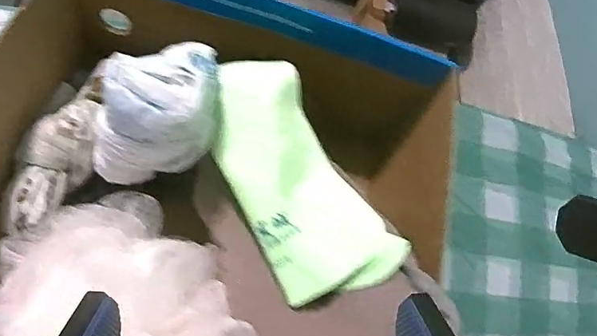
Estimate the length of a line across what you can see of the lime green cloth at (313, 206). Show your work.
Physical span ≈ 12.0 cm
Edges: (241, 62), (355, 288)
Apparent span = √((355 − 241)² + (288 − 62)²) = 253 px
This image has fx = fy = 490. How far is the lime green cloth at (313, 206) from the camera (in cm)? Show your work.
Distance = focal length × physical span ÷ apparent span = 490 × 12.0 ÷ 253 = 23.2 cm
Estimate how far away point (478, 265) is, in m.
0.331
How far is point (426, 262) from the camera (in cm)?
21.7
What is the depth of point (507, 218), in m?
0.348
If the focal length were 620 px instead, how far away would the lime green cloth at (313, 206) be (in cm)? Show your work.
Distance = focal length × physical span ÷ apparent span = 620 × 12.0 ÷ 253 = 29.4 cm
